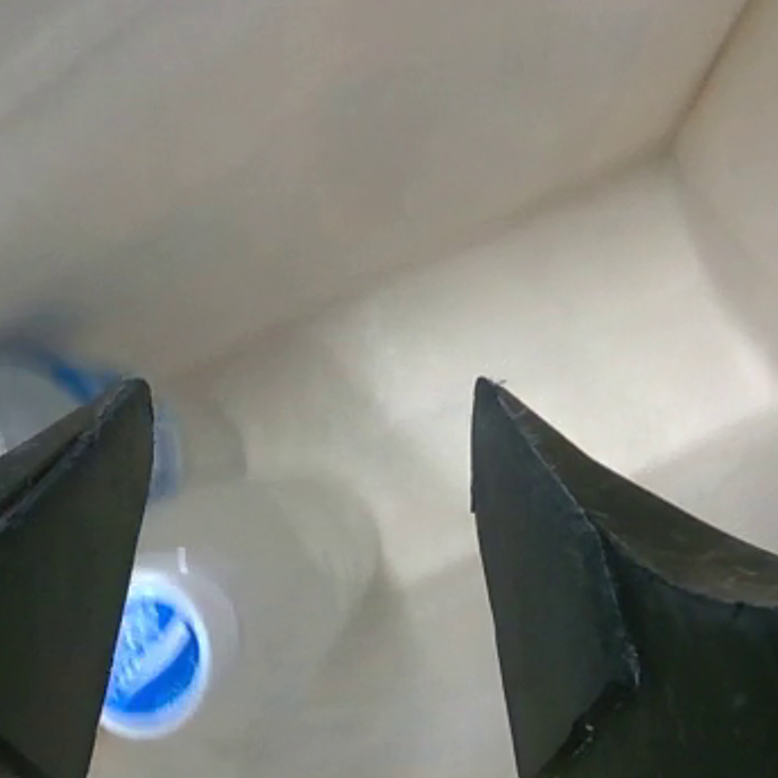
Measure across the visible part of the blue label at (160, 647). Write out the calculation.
Actual size ≈ 2.4 cm
Edges: (144, 728), (170, 602)
Size in the image = √((170 - 144)² + (728 - 602)²) = 129 px
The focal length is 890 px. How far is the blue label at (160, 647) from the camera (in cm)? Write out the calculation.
Depth = focal length × actual size / size in the image = 890 × 2.4 / 129 = 16.6 cm
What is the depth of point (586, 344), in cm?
37.4
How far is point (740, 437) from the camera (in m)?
0.353
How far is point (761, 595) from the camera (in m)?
0.061
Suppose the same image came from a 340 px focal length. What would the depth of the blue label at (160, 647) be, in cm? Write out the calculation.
Depth = focal length × actual size / size in the image = 340 × 2.4 / 129 = 6.3 cm
